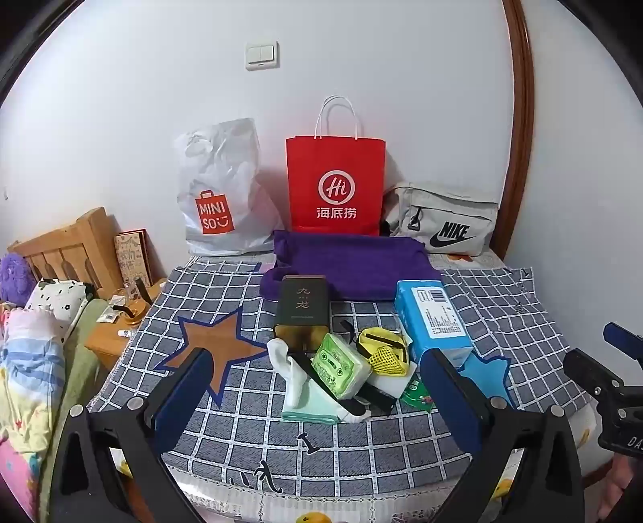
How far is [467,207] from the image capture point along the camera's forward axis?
0.568 metres

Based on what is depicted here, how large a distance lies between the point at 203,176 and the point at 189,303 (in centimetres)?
26.9

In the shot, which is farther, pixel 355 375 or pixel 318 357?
pixel 318 357

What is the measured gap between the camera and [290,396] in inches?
11.20

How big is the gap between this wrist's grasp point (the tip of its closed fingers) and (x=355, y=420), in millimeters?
192

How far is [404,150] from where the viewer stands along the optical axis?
604 millimetres

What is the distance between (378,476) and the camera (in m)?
0.214

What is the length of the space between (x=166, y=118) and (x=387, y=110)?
2.120 ft

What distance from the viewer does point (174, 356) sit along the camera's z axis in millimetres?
346

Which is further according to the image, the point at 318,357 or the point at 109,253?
the point at 109,253

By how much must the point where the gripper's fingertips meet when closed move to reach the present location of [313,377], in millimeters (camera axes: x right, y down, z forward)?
(-6, 96, 181)

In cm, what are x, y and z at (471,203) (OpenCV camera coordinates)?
(42.7, -21.0, 56.6)

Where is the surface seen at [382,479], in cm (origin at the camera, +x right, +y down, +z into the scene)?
(7.5, 23.1, 20.9)

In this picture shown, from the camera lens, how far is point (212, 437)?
248 mm

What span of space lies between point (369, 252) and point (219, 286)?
0.362 m

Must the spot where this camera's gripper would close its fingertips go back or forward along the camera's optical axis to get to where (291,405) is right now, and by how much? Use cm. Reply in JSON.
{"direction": "forward", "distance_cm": 14.9}

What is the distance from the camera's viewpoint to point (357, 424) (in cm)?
27.6

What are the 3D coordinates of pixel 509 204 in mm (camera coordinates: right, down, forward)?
(665, -260, 635)

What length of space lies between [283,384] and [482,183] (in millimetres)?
822

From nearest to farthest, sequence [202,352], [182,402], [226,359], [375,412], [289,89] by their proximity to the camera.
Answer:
[182,402] < [202,352] < [375,412] < [226,359] < [289,89]

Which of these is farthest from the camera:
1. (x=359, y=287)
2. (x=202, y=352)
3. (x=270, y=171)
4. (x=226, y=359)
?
(x=270, y=171)

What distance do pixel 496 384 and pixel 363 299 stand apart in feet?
0.951

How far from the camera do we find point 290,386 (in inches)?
11.45

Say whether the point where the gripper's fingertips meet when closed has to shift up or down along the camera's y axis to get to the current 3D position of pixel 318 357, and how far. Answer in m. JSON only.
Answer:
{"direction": "down", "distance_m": 0.069}

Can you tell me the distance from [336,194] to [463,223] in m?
0.350

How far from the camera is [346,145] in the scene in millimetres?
497
